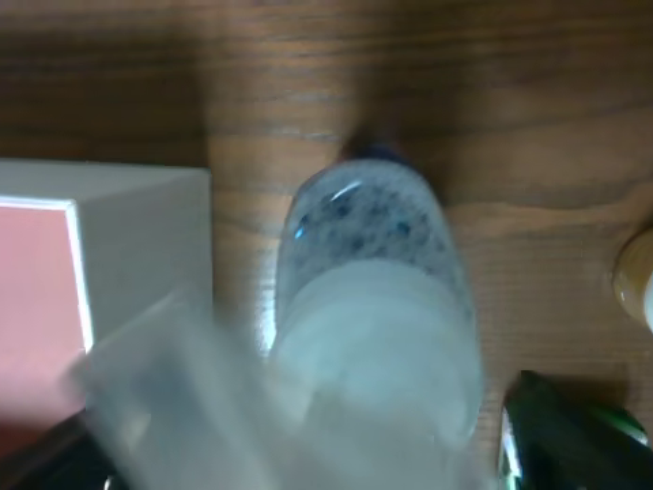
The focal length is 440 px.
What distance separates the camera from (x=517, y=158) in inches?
7.29

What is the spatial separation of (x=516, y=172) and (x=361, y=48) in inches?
3.31

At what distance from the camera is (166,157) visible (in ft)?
0.669

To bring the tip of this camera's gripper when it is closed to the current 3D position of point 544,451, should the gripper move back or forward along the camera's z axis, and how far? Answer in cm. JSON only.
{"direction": "back", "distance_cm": 2.0}

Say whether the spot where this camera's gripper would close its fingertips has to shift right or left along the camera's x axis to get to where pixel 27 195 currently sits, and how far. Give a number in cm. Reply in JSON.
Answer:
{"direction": "left", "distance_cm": 8.3}

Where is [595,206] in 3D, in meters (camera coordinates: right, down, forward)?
(0.117, -0.017, 0.186)

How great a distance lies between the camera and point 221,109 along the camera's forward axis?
196mm

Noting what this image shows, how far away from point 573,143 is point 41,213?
0.807 ft

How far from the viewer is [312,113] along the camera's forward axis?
191 mm

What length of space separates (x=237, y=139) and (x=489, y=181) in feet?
0.369

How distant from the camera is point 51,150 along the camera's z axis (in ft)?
0.690

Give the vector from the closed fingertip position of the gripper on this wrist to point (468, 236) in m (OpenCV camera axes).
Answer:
(0.061, -0.038, 0.101)

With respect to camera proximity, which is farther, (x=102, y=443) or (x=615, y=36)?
(x=615, y=36)

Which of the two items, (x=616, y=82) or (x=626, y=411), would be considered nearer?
(x=616, y=82)

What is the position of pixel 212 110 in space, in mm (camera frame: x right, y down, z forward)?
(-50, -59, 196)

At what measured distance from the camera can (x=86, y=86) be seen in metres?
0.200

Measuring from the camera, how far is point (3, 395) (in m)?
0.248

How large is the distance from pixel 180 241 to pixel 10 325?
131mm

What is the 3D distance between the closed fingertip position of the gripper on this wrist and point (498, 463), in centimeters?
17.3

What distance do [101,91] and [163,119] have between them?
0.031 m

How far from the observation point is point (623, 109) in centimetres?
17.5

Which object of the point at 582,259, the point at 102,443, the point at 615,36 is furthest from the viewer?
the point at 582,259

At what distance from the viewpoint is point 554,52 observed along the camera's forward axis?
0.173 meters

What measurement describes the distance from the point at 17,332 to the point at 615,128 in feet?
0.999

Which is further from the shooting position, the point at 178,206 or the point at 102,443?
the point at 178,206

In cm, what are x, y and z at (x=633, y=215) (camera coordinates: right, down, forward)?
(13.3, -1.3, 18.5)

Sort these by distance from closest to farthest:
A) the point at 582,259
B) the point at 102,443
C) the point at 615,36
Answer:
the point at 102,443 → the point at 615,36 → the point at 582,259
